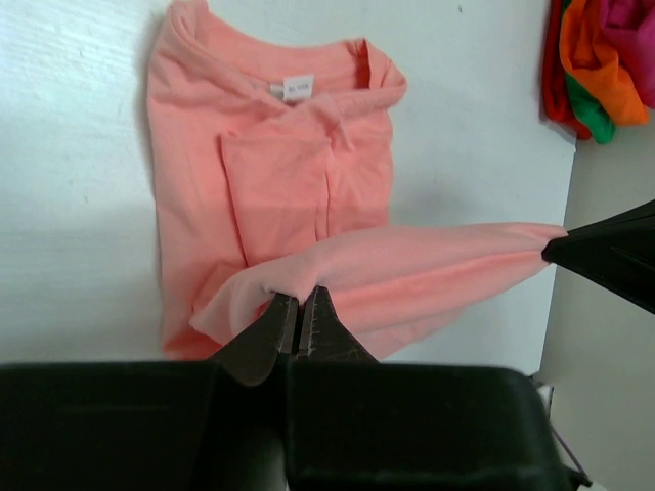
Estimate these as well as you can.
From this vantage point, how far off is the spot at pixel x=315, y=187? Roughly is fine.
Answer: 32 centimetres
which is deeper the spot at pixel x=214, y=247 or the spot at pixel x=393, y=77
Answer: the spot at pixel x=393, y=77
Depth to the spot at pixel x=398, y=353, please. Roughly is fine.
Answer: 44 centimetres
